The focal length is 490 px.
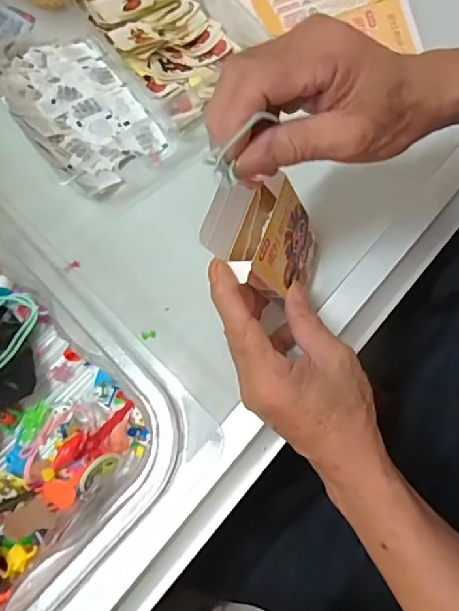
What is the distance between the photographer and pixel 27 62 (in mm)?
452

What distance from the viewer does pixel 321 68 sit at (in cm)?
22.4

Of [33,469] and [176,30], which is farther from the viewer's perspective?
[176,30]

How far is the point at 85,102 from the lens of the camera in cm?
43.8

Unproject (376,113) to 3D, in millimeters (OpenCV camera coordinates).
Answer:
(77, -100, 240)

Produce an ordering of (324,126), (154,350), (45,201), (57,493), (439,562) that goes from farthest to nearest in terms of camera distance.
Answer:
1. (45,201)
2. (154,350)
3. (57,493)
4. (439,562)
5. (324,126)

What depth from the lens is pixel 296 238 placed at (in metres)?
0.348

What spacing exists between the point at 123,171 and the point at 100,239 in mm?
64

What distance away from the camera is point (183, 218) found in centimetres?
42.7

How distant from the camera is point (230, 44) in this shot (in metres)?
0.434

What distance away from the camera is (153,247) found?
42.3 centimetres

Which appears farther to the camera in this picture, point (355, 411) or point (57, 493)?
point (57, 493)

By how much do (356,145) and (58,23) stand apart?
0.395 m

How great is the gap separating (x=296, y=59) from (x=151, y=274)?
0.765 feet

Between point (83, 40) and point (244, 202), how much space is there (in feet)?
0.979

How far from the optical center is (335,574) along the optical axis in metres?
0.480

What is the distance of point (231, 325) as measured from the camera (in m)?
0.302

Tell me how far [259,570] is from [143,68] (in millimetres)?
486

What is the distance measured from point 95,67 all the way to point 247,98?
291mm

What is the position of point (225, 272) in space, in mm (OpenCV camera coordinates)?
(0, -22, 306)

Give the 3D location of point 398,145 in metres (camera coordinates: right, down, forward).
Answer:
(0.096, -0.091, 0.261)

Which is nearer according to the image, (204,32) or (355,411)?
(355,411)

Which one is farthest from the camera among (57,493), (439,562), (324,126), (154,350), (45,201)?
(45,201)
